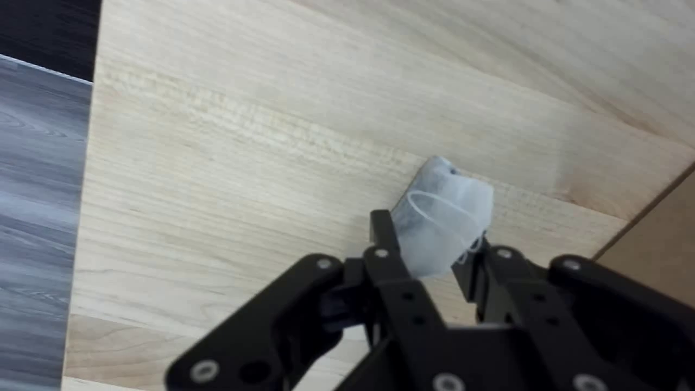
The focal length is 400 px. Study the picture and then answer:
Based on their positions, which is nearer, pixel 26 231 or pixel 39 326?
pixel 26 231

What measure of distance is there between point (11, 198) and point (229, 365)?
133.3cm

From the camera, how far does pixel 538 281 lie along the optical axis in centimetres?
10.7

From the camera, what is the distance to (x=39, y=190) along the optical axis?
1.074m

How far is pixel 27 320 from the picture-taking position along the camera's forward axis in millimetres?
1226

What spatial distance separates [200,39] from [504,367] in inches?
5.94

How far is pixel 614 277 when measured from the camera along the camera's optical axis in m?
0.115

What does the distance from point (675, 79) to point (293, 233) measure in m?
0.183

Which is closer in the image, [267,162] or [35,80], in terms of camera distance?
[267,162]

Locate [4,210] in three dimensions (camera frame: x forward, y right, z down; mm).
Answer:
(1087, -943, 40)

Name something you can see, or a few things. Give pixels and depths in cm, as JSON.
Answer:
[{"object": "countertop", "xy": [217, 163], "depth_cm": 17.4}]

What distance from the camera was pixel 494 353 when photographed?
8.8 centimetres

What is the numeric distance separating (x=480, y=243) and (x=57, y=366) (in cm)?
162.1

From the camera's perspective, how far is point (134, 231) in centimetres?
18.3

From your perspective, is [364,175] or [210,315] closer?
[364,175]

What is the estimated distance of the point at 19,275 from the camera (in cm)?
116.7

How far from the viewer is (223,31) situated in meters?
0.155

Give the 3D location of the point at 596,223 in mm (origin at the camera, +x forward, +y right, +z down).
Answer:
(198, 122, 13)
